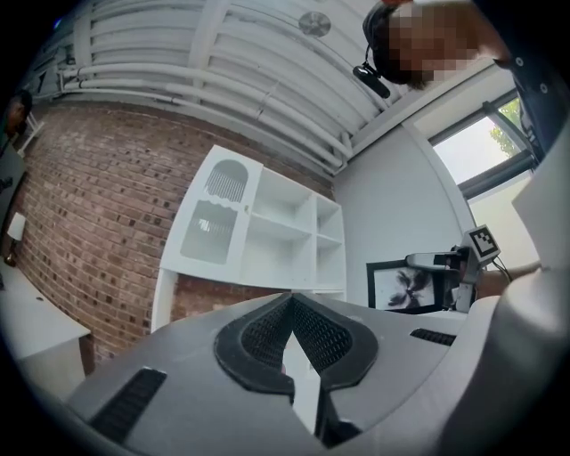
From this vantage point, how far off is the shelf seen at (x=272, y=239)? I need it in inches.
36.7 in
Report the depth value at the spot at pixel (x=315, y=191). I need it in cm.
146.2 cm
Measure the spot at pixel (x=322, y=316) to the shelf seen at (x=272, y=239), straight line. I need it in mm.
869 mm
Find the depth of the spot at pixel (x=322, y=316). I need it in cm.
7.3 cm
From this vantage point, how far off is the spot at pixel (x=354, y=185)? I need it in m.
1.421 m
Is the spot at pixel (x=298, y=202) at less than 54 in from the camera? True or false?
true
